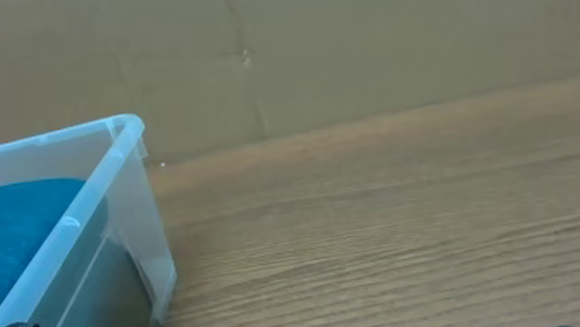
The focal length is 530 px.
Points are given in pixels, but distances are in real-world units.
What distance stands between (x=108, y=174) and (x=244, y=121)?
1.094ft

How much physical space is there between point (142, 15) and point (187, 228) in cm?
25.9

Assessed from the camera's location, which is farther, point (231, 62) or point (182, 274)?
point (231, 62)

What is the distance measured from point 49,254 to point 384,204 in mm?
283

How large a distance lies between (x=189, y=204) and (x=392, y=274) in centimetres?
24.9

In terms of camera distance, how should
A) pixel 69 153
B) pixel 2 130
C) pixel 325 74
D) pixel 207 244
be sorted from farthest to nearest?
pixel 2 130 > pixel 325 74 > pixel 207 244 > pixel 69 153

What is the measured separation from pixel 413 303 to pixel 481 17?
36.7cm

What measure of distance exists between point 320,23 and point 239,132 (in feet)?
0.547

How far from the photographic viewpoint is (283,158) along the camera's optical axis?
1.936 feet

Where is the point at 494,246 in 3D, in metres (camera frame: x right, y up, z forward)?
(0.146, -0.059, 0.375)

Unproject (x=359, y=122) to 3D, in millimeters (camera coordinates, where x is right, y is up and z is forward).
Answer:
(81, 47, 616)

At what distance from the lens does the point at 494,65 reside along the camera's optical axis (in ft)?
1.974

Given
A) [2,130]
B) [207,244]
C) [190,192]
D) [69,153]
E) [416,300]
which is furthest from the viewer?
[2,130]

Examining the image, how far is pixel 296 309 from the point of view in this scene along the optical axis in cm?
37.0

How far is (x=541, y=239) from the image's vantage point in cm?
36.8

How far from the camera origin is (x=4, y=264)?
0.907 feet

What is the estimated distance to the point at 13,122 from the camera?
0.667 m

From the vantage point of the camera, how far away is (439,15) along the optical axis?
58.2 cm

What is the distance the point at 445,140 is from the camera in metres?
0.528

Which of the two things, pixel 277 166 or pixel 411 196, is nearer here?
pixel 411 196

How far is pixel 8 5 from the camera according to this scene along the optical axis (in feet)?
1.979

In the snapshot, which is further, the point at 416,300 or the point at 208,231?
the point at 208,231

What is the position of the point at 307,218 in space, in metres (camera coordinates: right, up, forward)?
(0.016, -0.049, 0.470)
